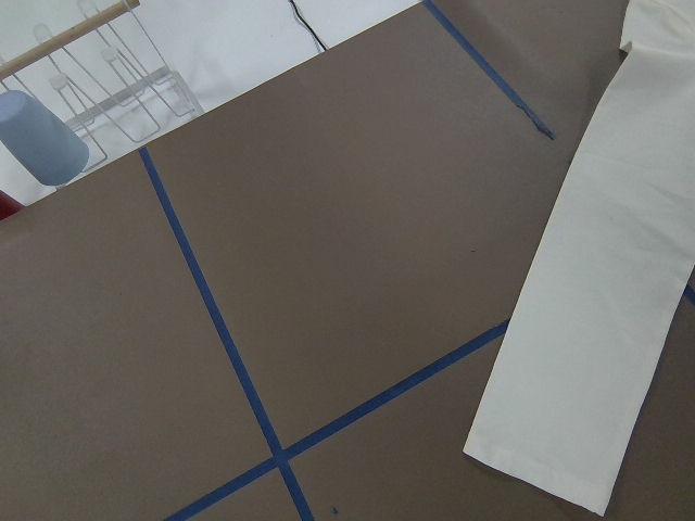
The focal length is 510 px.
**What depth does the camera see the surface at x=307, y=37 at?
a) 139.3 inches
b) 50.8 inches
c) 30.7 inches
d) 84.1 inches**
c

**Distance of the surface at x=111, y=199 from camera < 11 inches?
a) No
b) Yes**
a

**How far does the surface at x=181, y=487 sit from the surface at x=479, y=294?
a) 20.6 inches
b) 32.6 inches
c) 13.0 inches
d) 51.6 inches**
c

**For this image, determine the depth of the surface at x=178, y=238.
a) 2.7 inches
b) 10.9 inches
c) 5.4 inches
d) 22.0 inches**
d

